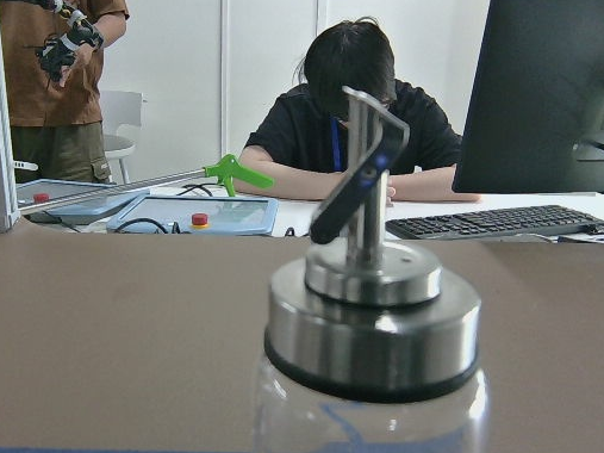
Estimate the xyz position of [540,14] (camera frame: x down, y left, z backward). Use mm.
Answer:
(-277, -312, -732)

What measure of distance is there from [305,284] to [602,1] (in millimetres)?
796

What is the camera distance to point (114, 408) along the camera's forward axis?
35.1cm

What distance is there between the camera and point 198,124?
2517 mm

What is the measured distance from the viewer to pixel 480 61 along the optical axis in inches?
29.16

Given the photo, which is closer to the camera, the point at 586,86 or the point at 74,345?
the point at 74,345

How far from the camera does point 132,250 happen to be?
62.5cm

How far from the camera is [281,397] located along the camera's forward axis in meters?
0.13

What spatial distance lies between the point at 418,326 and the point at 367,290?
1.3 centimetres

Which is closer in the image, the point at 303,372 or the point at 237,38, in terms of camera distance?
the point at 303,372

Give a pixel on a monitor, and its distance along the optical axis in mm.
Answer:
[570, 74], 775 mm

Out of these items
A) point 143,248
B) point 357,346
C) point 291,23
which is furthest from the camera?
point 291,23

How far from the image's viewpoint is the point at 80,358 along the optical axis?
1.325 ft

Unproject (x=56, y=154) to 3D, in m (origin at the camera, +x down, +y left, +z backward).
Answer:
(-0.222, 0.756, -1.657)

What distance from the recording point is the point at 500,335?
1.550 feet

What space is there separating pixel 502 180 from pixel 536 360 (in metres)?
0.43

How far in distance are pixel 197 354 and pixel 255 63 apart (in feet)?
7.26

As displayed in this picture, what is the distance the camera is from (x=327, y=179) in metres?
1.26
